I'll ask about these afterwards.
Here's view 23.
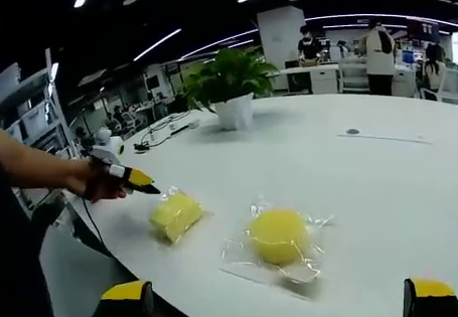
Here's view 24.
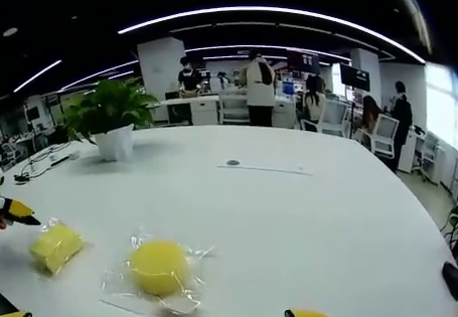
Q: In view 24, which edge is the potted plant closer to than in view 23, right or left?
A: left
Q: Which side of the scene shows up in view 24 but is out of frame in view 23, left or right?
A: right
